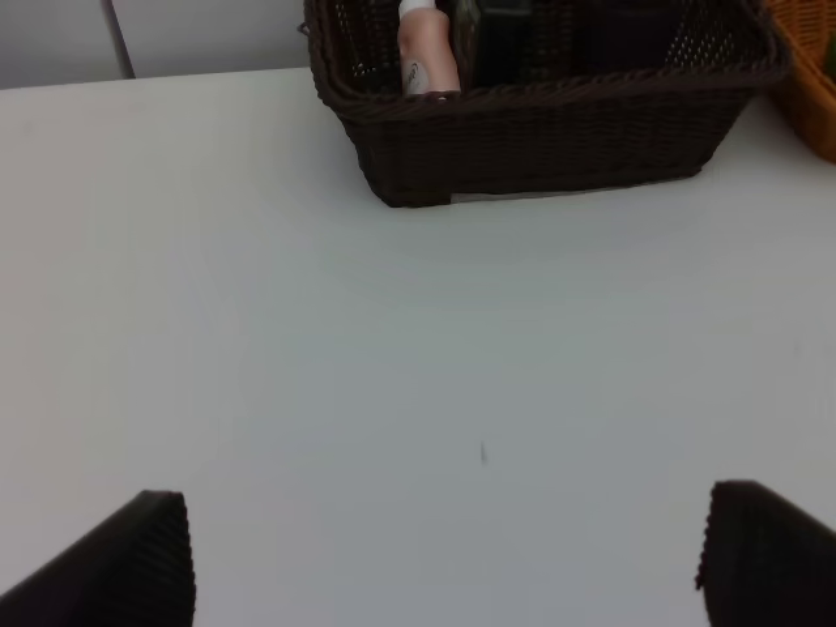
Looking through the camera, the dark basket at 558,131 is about 49.5 cm away.
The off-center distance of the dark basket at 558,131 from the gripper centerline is 8.2 cm right.
